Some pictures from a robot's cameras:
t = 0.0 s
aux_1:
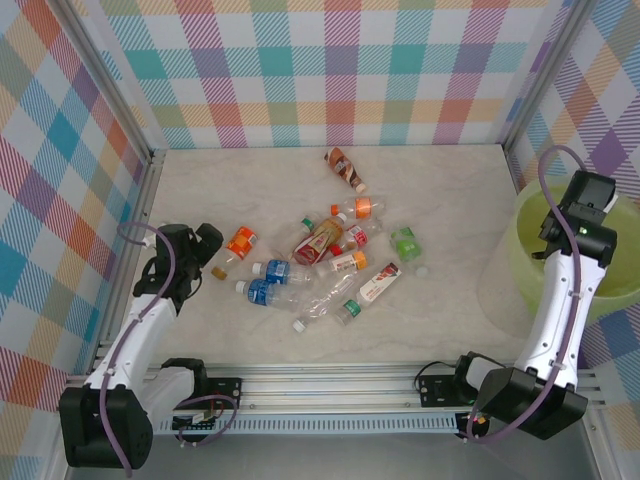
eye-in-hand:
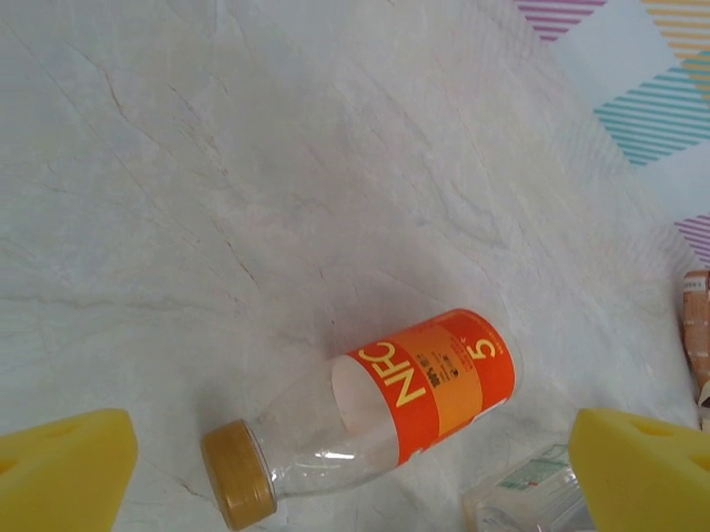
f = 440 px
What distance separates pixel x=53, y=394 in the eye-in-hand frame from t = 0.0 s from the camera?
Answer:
17.4 centimetres
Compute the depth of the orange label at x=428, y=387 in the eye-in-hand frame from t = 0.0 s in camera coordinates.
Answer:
19.6 centimetres
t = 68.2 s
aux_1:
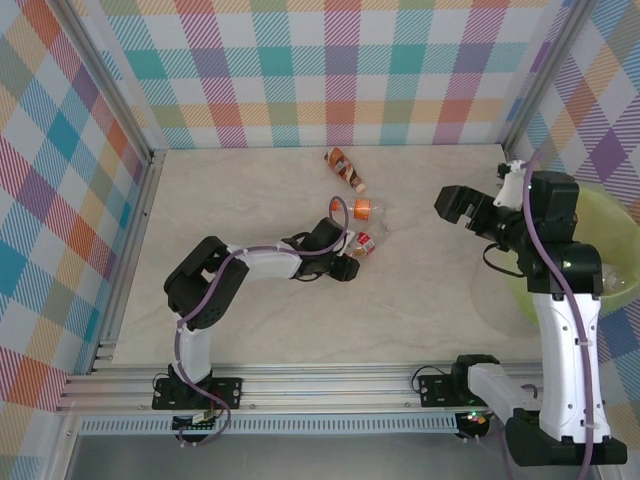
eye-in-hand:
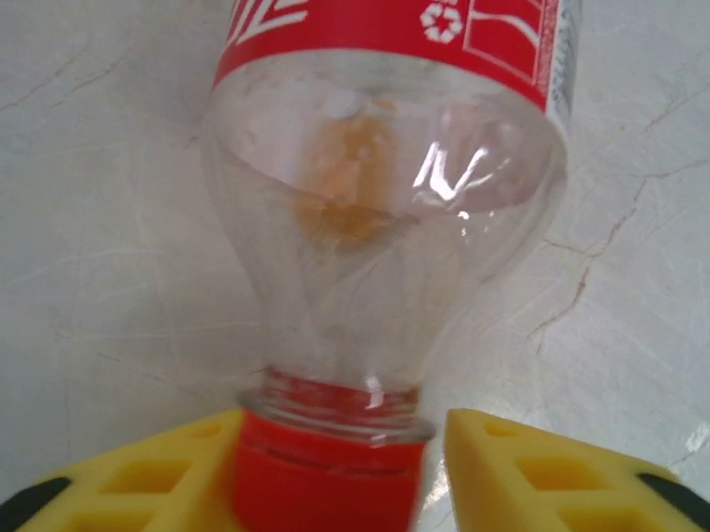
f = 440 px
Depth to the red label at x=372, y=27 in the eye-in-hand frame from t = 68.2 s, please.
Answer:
7.6 centimetres
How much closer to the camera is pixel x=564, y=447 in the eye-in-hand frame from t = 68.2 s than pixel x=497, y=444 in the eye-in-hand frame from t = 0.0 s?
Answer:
21.6 centimetres
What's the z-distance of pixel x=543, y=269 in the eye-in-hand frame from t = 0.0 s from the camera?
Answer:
35.3 centimetres
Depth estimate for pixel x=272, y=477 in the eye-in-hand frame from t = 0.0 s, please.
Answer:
17.5 centimetres
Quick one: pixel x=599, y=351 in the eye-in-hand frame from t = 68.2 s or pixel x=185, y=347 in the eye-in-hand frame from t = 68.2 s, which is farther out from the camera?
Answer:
pixel x=599, y=351 in the eye-in-hand frame from t = 68.2 s
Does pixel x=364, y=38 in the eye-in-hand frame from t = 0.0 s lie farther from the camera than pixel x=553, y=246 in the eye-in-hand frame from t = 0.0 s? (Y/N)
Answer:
N
